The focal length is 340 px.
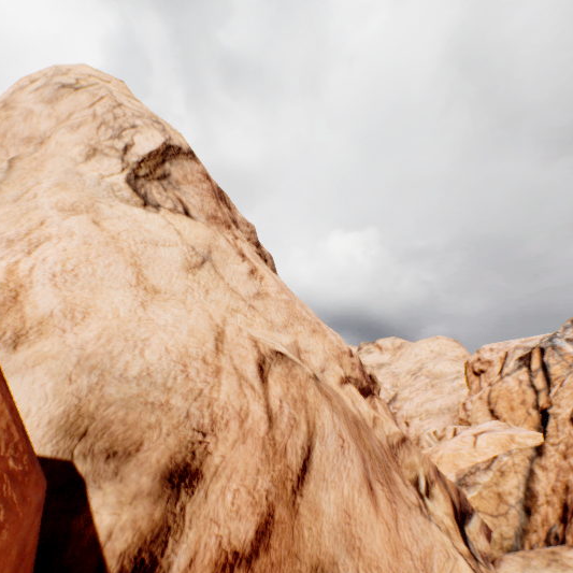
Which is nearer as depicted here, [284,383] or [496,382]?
[284,383]

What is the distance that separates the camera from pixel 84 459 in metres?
2.96

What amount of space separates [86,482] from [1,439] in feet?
3.62

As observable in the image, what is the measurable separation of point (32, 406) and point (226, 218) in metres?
7.13

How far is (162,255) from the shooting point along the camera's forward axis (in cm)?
619

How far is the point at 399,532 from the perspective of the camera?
4648mm

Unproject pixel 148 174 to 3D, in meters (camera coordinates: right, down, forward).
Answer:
(-3.28, -2.62, 8.13)

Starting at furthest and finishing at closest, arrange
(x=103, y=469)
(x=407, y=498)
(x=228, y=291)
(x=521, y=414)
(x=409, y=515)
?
(x=521, y=414), (x=228, y=291), (x=407, y=498), (x=409, y=515), (x=103, y=469)

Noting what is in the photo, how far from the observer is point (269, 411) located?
444 cm

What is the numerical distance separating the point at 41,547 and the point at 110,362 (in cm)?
175

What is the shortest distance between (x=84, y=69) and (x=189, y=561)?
1276 centimetres

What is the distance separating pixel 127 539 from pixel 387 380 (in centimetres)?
4299

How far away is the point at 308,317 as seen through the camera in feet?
27.3

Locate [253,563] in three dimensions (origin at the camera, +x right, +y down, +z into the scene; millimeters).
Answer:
(-325, 2675, 3122)

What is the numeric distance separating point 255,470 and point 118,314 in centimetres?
266

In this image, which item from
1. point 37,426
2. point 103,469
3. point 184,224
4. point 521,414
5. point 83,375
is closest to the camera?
point 103,469

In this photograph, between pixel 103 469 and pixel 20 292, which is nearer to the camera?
pixel 103 469

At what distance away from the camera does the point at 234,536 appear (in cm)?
317

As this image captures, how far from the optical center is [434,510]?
267 inches

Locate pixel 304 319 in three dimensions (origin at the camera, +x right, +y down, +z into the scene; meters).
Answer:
(0.40, 0.81, 8.08)

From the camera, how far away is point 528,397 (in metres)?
24.5

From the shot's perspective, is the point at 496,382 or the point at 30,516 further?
the point at 496,382

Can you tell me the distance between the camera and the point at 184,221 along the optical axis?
296 inches
